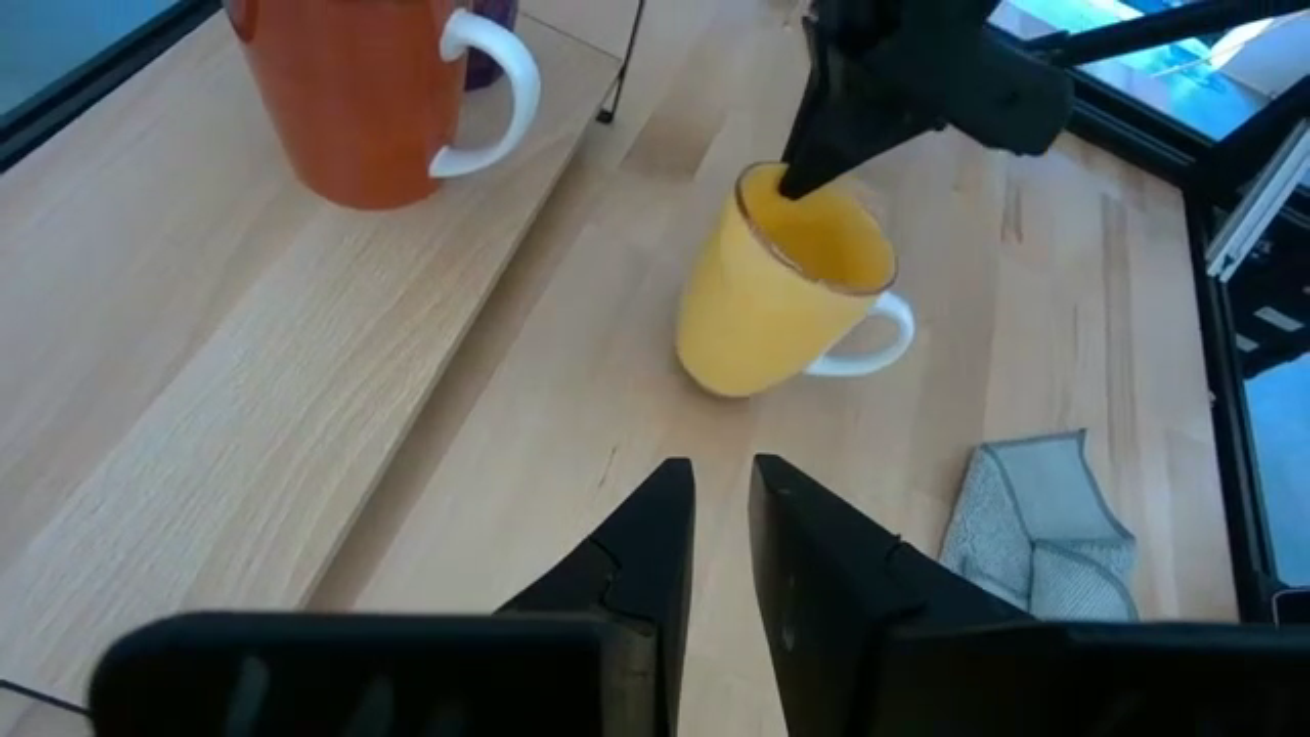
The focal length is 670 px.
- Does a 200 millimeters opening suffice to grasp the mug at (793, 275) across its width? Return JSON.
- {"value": true}
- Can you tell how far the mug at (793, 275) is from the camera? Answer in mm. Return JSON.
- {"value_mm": 274}
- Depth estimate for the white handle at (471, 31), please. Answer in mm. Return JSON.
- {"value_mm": 248}
